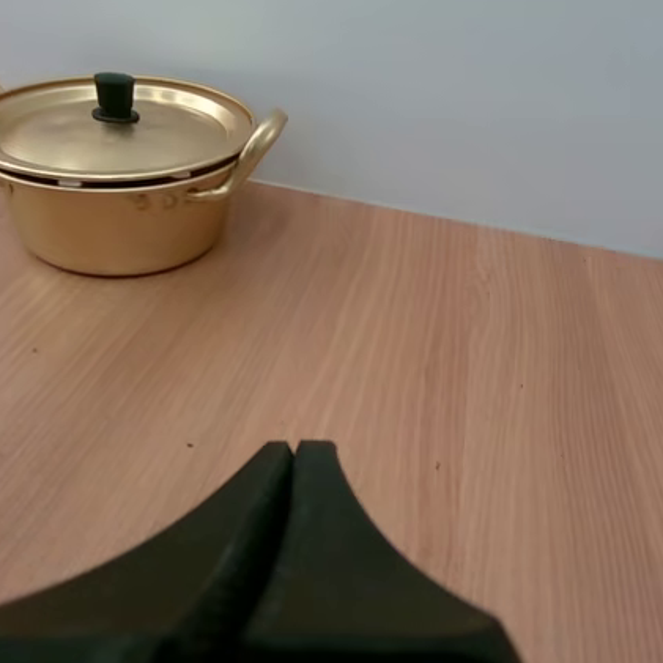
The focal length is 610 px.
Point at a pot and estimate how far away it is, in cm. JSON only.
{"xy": [112, 192], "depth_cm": 31.4}
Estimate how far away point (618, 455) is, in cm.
29.9
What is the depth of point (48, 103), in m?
0.396
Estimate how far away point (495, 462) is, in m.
0.286
